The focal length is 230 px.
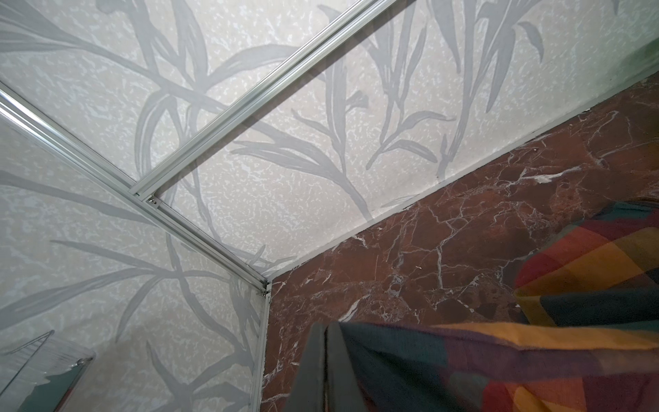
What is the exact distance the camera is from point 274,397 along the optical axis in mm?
464

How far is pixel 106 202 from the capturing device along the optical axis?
0.469 m

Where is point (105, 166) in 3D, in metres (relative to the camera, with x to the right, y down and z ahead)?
(-0.452, -0.075, 0.469)

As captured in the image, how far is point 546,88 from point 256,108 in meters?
0.596

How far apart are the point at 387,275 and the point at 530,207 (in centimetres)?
28.6

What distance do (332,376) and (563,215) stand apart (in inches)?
19.79

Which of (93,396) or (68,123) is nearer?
(93,396)

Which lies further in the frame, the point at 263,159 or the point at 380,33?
the point at 263,159

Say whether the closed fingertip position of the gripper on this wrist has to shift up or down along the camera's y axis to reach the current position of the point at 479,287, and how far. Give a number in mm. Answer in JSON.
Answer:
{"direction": "down", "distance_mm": 78}

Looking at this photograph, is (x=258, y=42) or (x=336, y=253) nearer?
(x=258, y=42)

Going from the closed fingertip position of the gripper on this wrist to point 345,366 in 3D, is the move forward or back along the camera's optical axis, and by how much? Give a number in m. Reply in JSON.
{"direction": "back", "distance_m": 0.025}

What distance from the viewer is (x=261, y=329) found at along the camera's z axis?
61.5cm

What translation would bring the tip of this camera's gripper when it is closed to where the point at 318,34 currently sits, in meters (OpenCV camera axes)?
(-0.016, -0.309, 0.280)

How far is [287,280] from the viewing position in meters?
0.653

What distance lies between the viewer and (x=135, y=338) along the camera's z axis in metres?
0.413

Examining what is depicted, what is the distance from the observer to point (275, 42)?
395 mm

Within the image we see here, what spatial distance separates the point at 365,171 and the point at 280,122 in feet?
0.724

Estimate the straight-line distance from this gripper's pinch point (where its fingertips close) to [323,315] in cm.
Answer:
46.1

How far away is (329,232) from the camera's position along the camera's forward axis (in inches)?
25.84

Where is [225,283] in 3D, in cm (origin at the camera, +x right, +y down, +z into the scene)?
(-28.1, 20.0, 63.3)

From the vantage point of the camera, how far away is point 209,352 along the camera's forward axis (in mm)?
515

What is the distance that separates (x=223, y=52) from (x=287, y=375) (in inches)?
23.04

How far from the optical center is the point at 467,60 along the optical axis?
443mm

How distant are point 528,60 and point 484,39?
0.110 meters

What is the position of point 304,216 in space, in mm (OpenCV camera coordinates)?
(-63, 27, 618)
